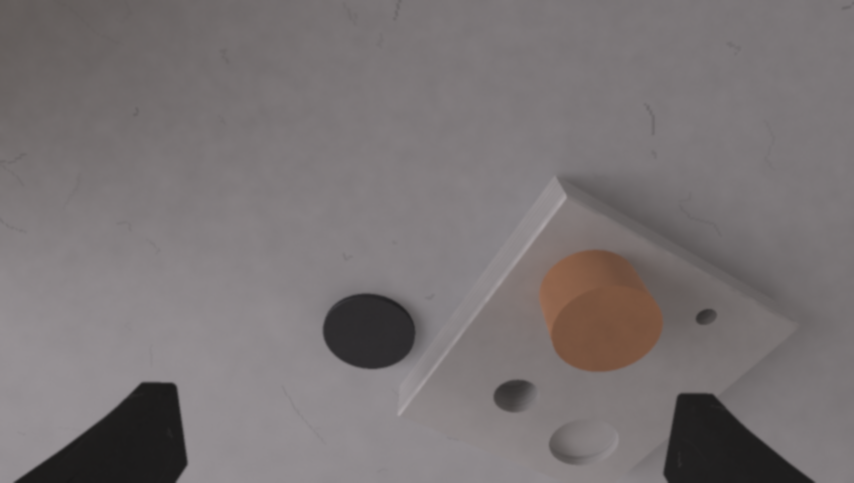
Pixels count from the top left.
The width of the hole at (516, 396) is 0.012 m.
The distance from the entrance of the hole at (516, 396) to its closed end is 0.010 m.
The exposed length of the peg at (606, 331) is 0.015 m.
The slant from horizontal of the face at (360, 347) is 0 deg.
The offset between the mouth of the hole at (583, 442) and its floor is 0.003 m.
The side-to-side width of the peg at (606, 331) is 0.023 m.
